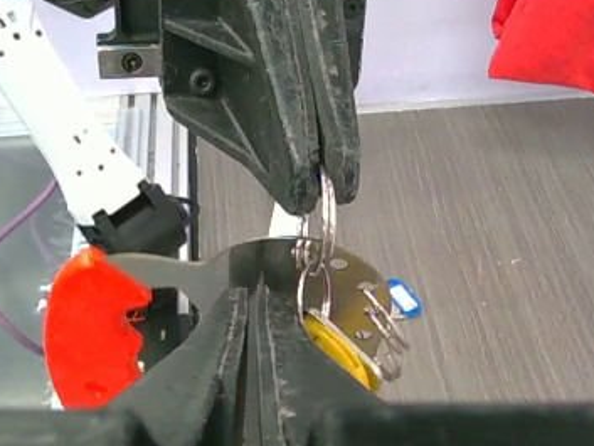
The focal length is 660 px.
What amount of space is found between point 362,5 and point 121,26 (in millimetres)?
70

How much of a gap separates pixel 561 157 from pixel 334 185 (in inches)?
29.13

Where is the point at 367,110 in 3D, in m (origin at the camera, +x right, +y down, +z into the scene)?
(0.090, -0.145, 0.856)

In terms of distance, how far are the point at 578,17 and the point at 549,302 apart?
27.3 cm

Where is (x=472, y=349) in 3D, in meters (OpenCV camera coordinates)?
(0.167, 0.121, 0.641)

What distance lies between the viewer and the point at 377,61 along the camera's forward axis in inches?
33.84

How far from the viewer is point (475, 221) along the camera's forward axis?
740mm

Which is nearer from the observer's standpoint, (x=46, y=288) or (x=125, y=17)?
(x=125, y=17)

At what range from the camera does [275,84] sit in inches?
5.32

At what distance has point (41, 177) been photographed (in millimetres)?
776

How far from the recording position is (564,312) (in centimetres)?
66.8

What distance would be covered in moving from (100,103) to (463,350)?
21.60 inches

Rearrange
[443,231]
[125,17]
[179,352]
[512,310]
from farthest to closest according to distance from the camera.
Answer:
[443,231], [512,310], [125,17], [179,352]

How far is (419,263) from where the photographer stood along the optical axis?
2.311 feet

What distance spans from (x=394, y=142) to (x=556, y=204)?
198mm

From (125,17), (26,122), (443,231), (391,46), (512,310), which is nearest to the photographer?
(125,17)

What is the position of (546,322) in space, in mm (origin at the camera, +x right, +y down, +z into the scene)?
(244, 97, 661)

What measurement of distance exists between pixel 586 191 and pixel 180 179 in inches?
18.36

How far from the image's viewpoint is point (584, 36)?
2.036ft

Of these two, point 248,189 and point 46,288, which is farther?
point 248,189

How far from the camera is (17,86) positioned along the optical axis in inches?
19.67

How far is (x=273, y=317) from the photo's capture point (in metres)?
0.12
